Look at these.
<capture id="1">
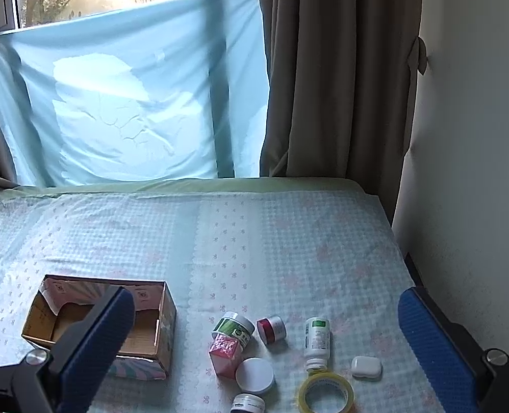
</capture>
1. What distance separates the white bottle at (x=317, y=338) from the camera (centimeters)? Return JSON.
{"result_cm": 53.7}
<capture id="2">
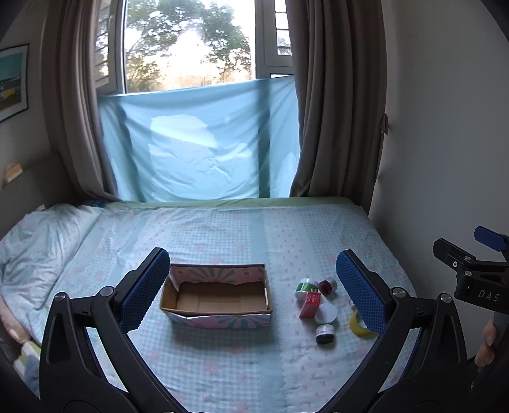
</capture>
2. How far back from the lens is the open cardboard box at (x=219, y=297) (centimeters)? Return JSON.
{"result_cm": 63.4}
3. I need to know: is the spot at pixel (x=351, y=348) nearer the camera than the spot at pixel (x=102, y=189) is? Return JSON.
{"result": true}
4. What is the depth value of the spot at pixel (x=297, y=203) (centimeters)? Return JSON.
{"result_cm": 113.0}
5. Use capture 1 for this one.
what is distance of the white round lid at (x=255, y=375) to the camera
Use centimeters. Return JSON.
{"result_cm": 49.5}
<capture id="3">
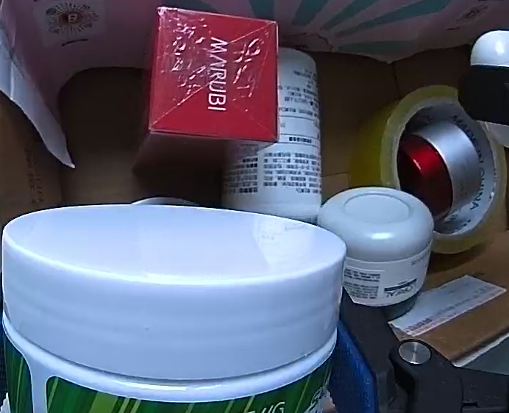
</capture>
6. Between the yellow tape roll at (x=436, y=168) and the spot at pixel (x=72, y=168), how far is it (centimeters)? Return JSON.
{"result_cm": 19.8}
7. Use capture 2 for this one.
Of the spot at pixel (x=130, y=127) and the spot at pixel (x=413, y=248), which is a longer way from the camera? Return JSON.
{"result": "spot at pixel (x=130, y=127)"}
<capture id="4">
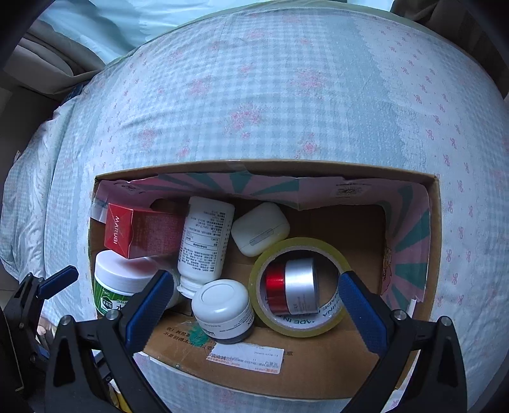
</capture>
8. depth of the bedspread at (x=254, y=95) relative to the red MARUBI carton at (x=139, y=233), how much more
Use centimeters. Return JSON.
{"result_cm": 8.3}
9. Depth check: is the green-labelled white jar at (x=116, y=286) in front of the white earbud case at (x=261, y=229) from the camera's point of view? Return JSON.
{"result": true}
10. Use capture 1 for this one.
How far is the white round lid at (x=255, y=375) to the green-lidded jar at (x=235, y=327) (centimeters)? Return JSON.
{"result_cm": 9.8}
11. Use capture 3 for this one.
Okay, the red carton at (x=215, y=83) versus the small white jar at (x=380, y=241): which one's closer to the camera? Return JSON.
{"result": "red carton"}
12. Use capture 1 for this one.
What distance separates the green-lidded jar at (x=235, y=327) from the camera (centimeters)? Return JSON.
{"result_cm": 55.2}
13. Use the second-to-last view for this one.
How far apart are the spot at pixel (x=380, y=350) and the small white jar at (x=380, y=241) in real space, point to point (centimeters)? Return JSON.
{"result_cm": 11.0}
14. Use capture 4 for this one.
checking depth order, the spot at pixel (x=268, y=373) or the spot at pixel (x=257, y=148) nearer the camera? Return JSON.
{"result": "spot at pixel (x=268, y=373)"}
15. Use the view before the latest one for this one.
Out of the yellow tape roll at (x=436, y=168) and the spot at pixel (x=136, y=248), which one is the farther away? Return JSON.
{"result": "yellow tape roll at (x=436, y=168)"}
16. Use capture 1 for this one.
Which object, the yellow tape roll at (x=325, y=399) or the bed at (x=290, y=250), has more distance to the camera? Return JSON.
{"result": "bed"}
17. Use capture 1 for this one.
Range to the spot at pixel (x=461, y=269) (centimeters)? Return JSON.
{"result_cm": 66.3}
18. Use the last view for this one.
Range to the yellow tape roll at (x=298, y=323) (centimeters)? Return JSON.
{"result_cm": 16.1}
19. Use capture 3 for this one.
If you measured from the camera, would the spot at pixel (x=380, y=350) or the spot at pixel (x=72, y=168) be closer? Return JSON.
{"result": "spot at pixel (x=380, y=350)"}
